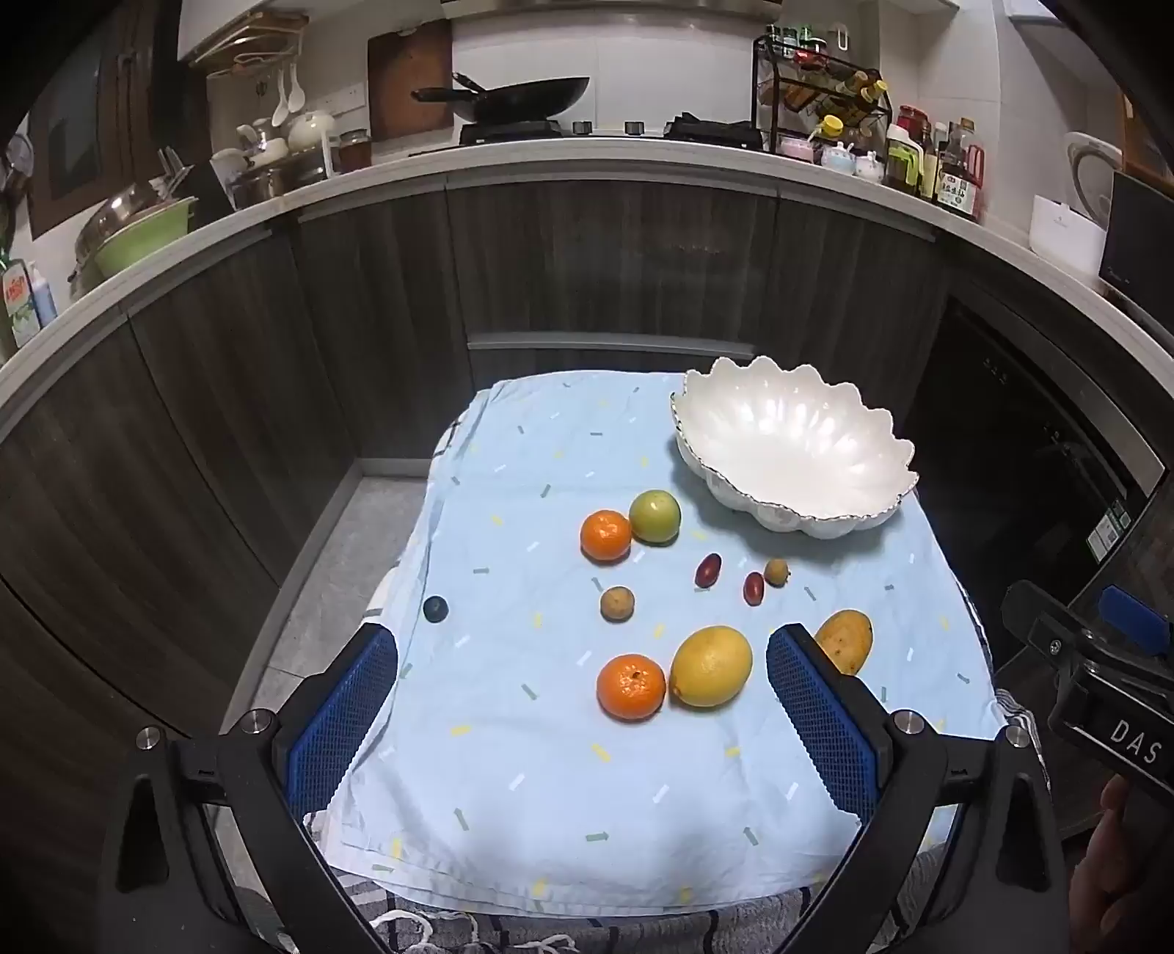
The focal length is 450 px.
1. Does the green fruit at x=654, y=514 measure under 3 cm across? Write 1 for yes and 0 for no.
0
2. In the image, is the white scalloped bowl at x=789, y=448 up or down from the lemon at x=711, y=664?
up
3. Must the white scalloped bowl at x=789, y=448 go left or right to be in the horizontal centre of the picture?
left
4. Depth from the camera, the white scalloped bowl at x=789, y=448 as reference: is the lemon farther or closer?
closer
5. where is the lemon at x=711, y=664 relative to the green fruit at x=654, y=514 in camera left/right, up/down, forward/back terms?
right: 2.2 cm, down: 9.4 cm, back: 11.7 cm
